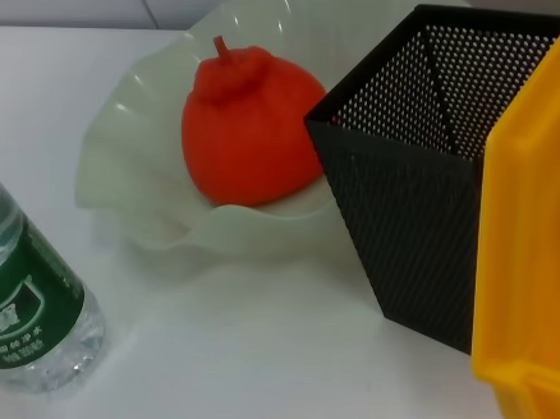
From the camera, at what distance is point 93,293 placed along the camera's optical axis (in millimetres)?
417

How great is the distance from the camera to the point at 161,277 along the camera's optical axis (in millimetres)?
407

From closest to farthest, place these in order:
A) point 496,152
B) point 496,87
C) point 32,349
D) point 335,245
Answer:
point 496,152
point 496,87
point 32,349
point 335,245

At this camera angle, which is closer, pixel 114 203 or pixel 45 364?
pixel 45 364

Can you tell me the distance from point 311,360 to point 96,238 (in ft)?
0.592

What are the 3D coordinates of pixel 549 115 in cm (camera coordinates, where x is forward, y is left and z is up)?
(21.7, -7.3, 2.6)

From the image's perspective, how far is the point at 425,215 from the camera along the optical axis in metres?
0.258

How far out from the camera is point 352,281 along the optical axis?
0.357 metres

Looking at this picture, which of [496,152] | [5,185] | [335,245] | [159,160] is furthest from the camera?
[5,185]

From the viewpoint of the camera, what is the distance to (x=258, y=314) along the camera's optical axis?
1.189ft

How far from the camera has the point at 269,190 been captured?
0.404m

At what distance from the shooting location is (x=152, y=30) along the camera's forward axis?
0.647 metres

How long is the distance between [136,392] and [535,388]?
0.636ft

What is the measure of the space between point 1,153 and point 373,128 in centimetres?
37.4

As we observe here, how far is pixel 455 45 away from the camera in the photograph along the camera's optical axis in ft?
0.973

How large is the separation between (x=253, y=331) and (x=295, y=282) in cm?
3.2

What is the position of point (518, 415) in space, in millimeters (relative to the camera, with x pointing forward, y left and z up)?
(236, -71, -62)

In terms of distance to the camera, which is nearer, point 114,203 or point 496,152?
point 496,152

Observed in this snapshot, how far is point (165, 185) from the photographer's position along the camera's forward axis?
0.441 meters

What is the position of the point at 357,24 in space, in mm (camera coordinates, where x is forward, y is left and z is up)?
(460, -45, 108)

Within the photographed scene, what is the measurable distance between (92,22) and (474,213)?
0.548 metres

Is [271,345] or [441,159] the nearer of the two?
[441,159]

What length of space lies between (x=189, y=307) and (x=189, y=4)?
1.046 feet
